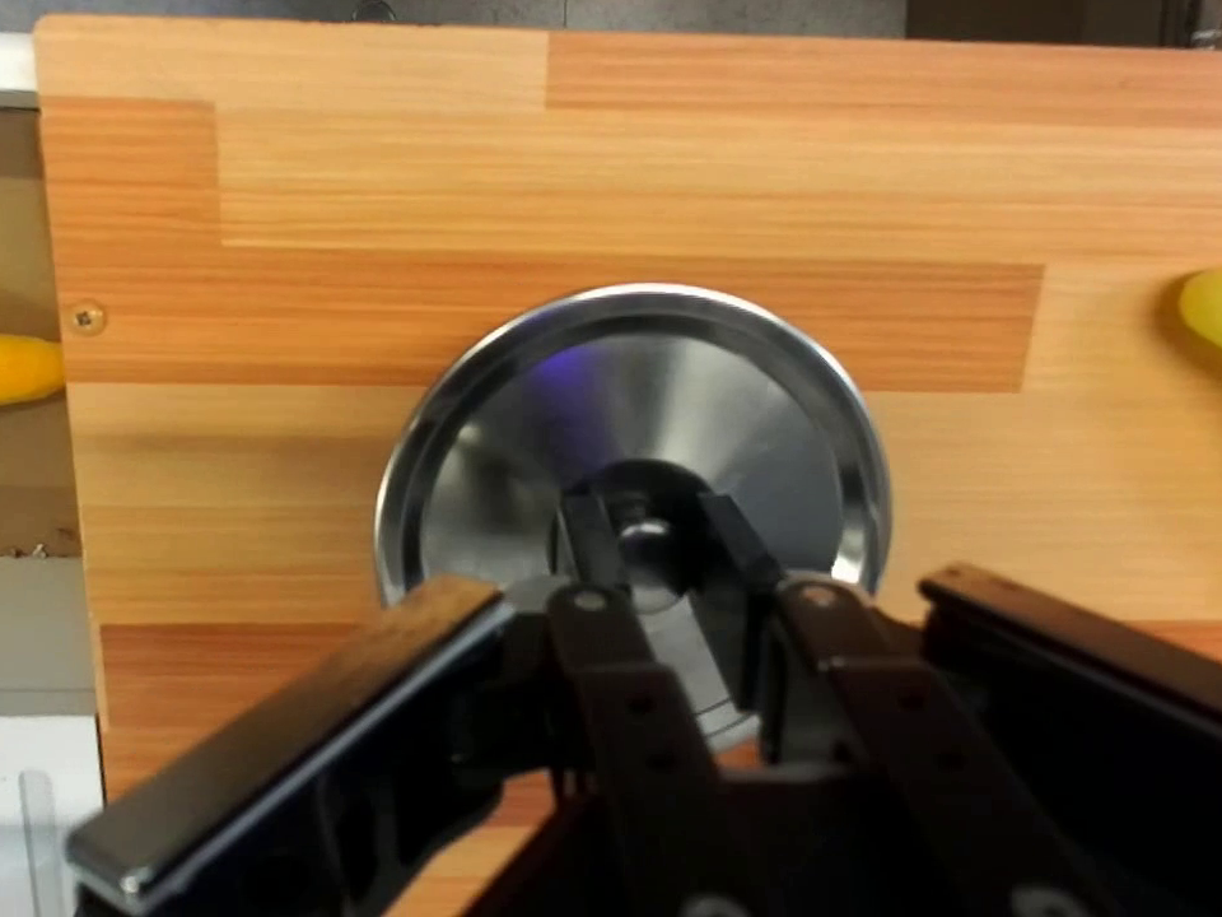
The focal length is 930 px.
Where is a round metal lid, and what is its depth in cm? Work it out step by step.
Location: (652, 377)
Edge pixels: (394, 452), (873, 431)
Size in the image = sqrt((873 - 394)**2 + (452 - 431)**2) = 479 px
Actual size ~ 9.2 cm
Distance = focal length * actual size / size in the image = 930 * 9.2 / 479 = 17.9 cm
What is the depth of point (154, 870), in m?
0.082
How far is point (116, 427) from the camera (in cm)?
21.5
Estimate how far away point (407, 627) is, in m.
0.119
